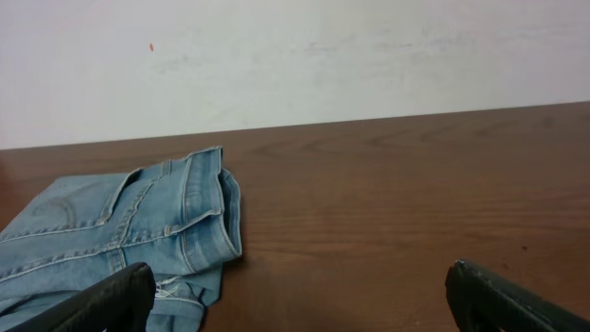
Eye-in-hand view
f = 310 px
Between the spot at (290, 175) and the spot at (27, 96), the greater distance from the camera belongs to the spot at (27, 96).
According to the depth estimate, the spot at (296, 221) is 370 millimeters from the camera.
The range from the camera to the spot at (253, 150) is 532 millimeters.
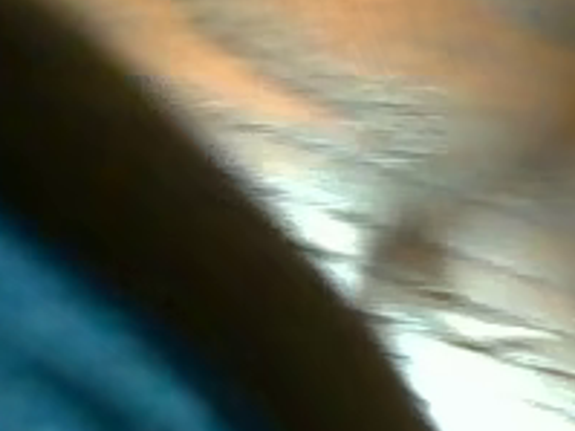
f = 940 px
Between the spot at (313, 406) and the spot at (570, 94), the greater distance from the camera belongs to the spot at (313, 406).
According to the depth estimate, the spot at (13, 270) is 144 millimeters from the camera.
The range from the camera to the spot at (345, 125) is 122 millimeters.
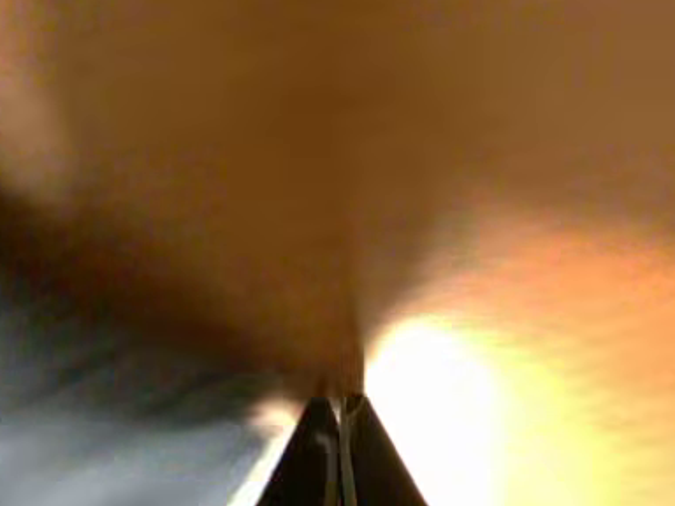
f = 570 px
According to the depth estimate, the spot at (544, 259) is 85 millimeters from the camera.
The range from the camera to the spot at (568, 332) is 91 millimeters.
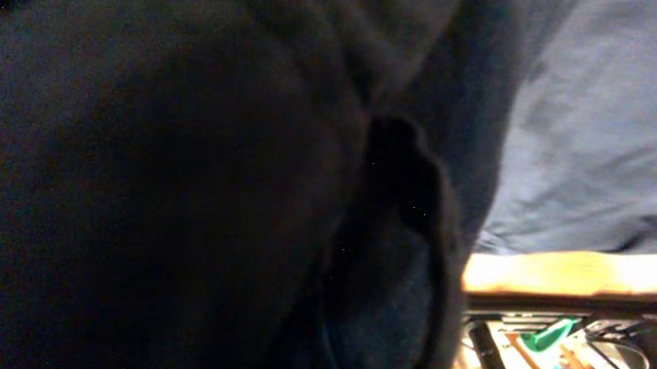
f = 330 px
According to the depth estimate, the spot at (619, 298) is 436 millimeters from the camera.
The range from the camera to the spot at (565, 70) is 185 millimeters.
